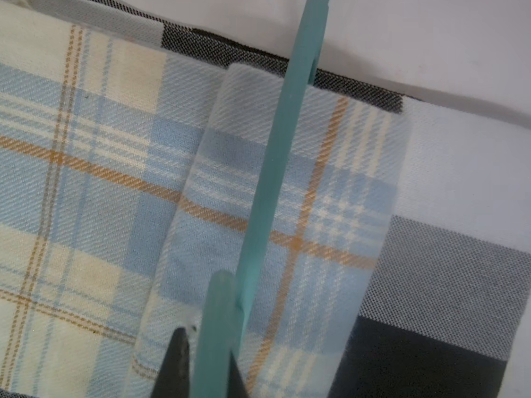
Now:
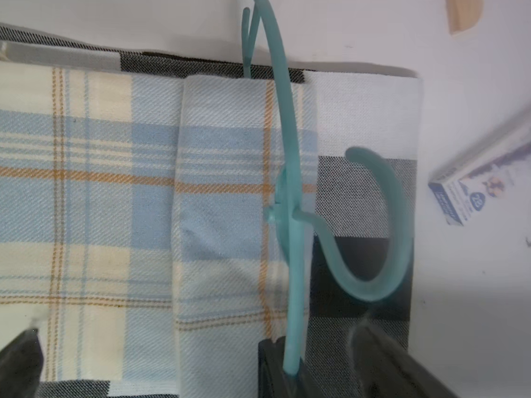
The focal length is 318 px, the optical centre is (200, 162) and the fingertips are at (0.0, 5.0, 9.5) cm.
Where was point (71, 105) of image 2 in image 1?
[86, 76]
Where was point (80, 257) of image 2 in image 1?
[62, 261]
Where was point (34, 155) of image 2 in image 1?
[32, 128]
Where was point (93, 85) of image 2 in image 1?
[117, 57]
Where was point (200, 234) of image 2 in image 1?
[192, 271]
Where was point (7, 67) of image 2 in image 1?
[21, 13]
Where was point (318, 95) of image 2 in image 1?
[414, 134]
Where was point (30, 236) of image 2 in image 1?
[12, 221]
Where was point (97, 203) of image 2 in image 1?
[94, 204]
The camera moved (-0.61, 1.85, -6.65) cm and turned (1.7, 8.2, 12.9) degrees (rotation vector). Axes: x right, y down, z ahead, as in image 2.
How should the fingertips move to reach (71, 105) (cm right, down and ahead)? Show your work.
Match in image 1: (86, 76)
Lens distortion: small
Corrected for the turn = (86, 76) rotated by (-1.7, -8.2, -12.9) degrees = (16, 115)
Disparity in x = 16 - 71 = -55 px
Pixels from centre = 16 - 200 = -184 px
Depth = (focal length * move right - pixels from centre * move ahead) / disparity = (318 * (-0.61) - (-184) * (-6.65)) / (-55) = (-193.98 - 1223.6) / (-55) = -1417.58 / (-55) = 25.8 cm
Right of the camera ≈ -10.5 cm
Down from the camera ≈ -4.3 cm
From the fingertips = (right, down, depth) - fingertips = (-10.5, -4.3, 25.8) - (0.0, 5.0, 9.5) = (-10.5, -9.3, 16.3) cm
Is that point where the fingertips would close? no
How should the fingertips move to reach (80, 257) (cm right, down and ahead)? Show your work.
Match in image 1: (62, 261)
Lens distortion: small
Corrected for the turn = (62, 261) rotated by (-1.7, -8.2, -12.9) degrees = (32, 315)
Disparity in y = 315 - 257 = 58 px
Pixels from centre = 315 - 162 = 153 px
Depth = (focal length * move down - pixels from centre * move ahead) / disparity = (318 * 1.85 - 153 * (-6.65)) / 58 = (588.3 - (-1017.45)) / 58 = 1605.75 / 58 = 27.7 cm
Right of the camera ≈ -10.5 cm
Down from the camera ≈ 7.8 cm
From the fingertips = (right, down, depth) - fingertips = (-10.5, 7.8, 27.7) - (0.0, 5.0, 9.5) = (-10.5, 2.8, 18.2) cm
Is that point where the fingertips would close? no
